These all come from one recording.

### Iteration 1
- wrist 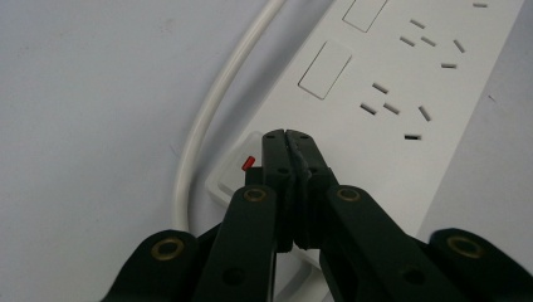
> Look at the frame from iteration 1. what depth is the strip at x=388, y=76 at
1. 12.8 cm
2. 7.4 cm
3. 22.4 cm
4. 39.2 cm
1

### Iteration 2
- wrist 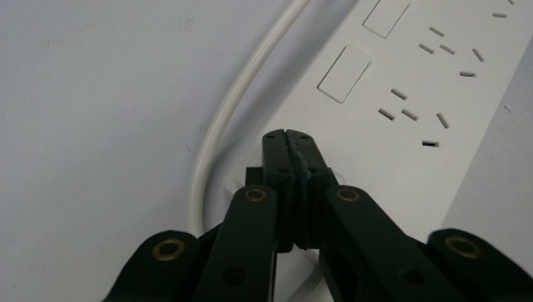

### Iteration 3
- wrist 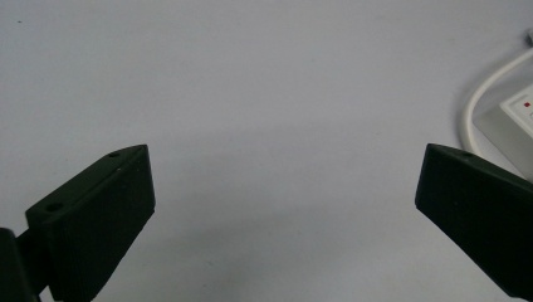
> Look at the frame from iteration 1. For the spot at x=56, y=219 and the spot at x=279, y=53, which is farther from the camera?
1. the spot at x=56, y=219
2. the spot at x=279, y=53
2
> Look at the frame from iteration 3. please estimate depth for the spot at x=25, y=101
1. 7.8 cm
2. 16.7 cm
2
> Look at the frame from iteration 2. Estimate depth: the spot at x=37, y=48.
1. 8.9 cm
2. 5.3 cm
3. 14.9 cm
3
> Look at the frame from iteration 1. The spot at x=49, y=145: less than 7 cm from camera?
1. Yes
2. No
2
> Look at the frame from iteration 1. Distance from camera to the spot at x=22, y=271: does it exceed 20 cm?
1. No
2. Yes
1
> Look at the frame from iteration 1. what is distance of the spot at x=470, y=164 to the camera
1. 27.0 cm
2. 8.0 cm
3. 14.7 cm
3
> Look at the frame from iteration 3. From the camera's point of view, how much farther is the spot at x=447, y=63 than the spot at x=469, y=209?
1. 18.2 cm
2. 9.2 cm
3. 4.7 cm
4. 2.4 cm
1
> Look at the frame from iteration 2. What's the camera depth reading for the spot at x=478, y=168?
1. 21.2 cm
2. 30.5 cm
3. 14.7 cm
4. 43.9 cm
3
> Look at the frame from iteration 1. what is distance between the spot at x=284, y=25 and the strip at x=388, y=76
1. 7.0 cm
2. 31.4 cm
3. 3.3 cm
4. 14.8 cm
1
